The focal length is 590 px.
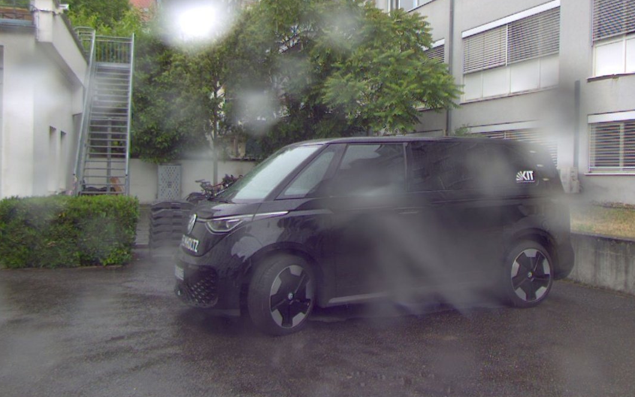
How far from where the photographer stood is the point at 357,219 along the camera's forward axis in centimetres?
593

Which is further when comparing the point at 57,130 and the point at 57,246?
the point at 57,130

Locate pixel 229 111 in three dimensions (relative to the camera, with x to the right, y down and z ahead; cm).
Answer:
(-271, -258, 1812)

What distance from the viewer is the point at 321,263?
5811 millimetres

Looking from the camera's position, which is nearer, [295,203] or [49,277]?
[295,203]

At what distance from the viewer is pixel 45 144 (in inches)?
519

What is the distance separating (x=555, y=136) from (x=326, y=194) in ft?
38.2

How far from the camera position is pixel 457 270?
252 inches

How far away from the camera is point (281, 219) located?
559 cm

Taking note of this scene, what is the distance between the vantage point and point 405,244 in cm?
610

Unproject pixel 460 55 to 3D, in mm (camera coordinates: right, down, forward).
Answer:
(4744, -4583, 19475)

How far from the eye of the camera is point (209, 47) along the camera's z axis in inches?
681

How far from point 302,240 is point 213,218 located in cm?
92

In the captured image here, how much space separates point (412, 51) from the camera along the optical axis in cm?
1861

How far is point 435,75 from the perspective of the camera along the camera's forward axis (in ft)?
56.3

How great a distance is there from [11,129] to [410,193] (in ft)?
25.3

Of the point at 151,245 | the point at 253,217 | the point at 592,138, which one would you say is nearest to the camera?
the point at 253,217

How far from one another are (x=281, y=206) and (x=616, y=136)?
37.0 feet

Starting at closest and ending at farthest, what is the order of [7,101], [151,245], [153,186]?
1. [151,245]
2. [7,101]
3. [153,186]

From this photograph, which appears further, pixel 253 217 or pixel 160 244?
pixel 160 244

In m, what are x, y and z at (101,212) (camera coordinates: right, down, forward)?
(-3.36, 0.20, 9.16)

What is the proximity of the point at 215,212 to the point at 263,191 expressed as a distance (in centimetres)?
50

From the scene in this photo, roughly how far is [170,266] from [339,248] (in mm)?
1819
